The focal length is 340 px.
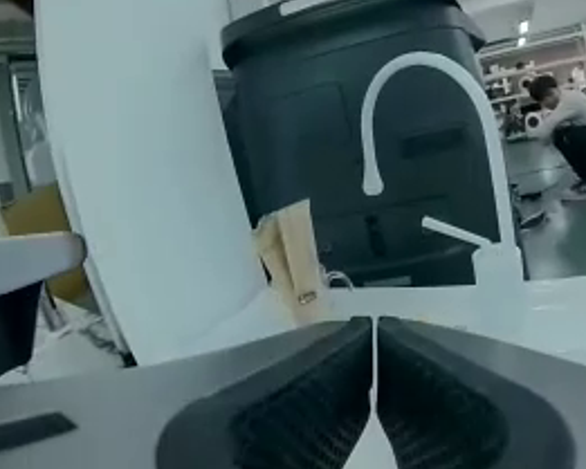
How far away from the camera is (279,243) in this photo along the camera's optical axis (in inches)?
17.46

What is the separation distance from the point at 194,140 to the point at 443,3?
1.769 ft

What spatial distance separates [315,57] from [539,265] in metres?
1.452

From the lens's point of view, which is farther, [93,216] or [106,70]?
[93,216]

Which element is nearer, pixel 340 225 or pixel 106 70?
pixel 106 70

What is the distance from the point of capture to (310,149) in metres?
0.651

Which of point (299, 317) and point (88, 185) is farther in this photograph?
point (88, 185)

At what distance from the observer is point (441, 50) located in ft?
1.692

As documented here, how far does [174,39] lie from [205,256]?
407 mm

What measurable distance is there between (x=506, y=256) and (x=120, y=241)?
59.0 cm

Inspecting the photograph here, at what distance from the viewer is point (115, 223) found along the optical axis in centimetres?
58.1

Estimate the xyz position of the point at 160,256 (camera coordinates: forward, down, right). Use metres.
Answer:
(0.586, 0.041, -0.222)

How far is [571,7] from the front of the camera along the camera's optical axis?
315.3cm

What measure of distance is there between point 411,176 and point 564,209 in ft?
6.096

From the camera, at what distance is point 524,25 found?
3.712 meters

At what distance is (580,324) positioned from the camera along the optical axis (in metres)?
0.307

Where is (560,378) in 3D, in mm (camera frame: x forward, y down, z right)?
(60, 35, 56)

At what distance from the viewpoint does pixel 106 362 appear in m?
0.766

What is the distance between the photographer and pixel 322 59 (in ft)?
1.909

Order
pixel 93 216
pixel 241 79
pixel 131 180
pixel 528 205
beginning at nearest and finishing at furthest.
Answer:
pixel 131 180
pixel 93 216
pixel 241 79
pixel 528 205

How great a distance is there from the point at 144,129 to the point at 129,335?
0.404 m

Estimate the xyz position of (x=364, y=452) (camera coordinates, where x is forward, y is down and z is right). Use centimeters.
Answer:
(31.0, 21.2, 5.9)

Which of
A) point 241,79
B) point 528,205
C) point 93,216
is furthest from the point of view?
point 528,205
